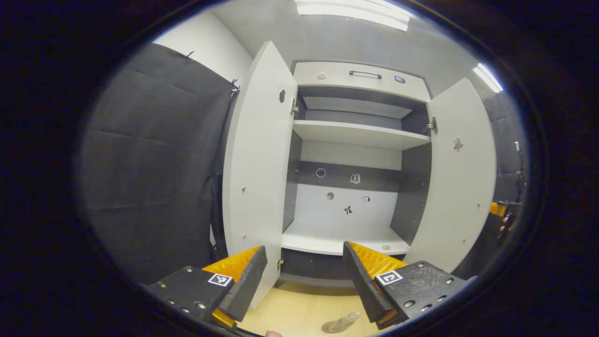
| depth at the point at (222, 142) | 97.1 centimeters. |
| the point at (250, 77) depth value | 20.0 centimeters. |
| sensor-to-point at (315, 76) distance | 43.2 centimeters. |
| farther from lens, the point at (189, 114) or the point at (312, 95) | The point at (189, 114). |
| camera-to-point at (410, 130) distance | 50.0 centimeters. |
| the point at (354, 93) distance to camera | 45.0 centimeters. |
| direct distance the point at (315, 76)–the point at (189, 114) | 81.0 centimeters. |
